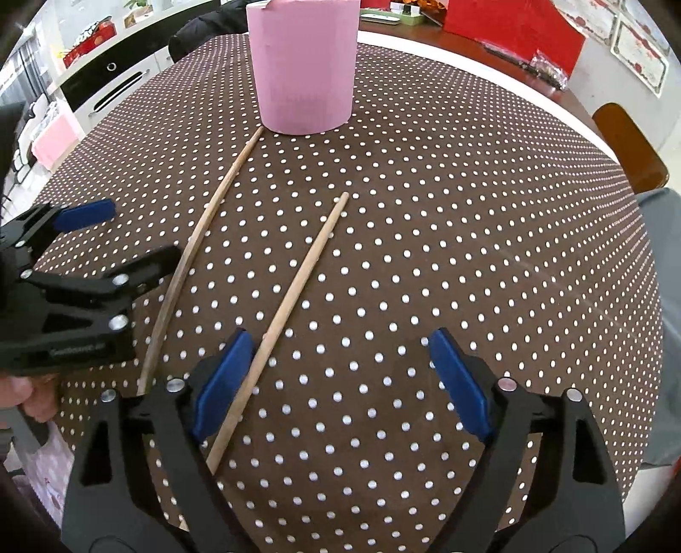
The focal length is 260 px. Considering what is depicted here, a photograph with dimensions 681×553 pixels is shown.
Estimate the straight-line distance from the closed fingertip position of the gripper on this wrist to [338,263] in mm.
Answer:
36

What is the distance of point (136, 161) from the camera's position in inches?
7.14

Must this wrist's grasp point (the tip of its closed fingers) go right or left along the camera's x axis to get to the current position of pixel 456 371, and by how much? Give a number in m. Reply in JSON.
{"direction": "right", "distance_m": 0.040}

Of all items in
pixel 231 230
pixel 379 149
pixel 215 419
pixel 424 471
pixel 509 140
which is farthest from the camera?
pixel 509 140

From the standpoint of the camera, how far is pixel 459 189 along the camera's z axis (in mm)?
163

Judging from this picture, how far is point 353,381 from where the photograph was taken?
0.354ft

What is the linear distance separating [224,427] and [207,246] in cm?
9.9

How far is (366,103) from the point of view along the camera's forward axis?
21.0 centimetres

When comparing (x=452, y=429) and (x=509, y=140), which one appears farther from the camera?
(x=509, y=140)

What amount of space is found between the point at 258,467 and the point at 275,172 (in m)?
0.171

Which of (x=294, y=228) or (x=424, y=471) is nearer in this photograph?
(x=424, y=471)

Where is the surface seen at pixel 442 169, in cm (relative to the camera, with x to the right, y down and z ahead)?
(7.2, -6.6, 16.9)

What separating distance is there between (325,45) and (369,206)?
11.2cm

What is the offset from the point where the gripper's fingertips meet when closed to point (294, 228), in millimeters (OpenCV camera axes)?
(-28, -55, 15)

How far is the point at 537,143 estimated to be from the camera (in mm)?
204

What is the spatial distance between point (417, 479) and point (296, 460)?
5.6 centimetres

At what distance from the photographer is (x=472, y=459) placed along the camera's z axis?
8.7cm

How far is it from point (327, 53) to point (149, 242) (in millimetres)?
171

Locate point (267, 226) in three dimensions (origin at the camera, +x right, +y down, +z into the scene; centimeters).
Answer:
(-4.2, -2.0, 14.5)

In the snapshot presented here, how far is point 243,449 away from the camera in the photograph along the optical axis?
91 millimetres

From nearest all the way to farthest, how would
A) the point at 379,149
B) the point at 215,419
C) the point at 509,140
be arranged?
the point at 215,419 → the point at 379,149 → the point at 509,140

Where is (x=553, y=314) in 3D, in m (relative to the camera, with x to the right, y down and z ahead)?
(0.130, 0.032, 0.121)

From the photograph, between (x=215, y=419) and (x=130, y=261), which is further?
(x=130, y=261)

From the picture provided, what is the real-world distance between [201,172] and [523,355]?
24.1 cm

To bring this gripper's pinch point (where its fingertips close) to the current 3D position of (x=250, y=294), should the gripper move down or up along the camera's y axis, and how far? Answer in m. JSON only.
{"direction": "up", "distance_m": 0.020}

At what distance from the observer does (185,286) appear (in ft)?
0.417

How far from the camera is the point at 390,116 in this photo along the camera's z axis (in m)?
0.200
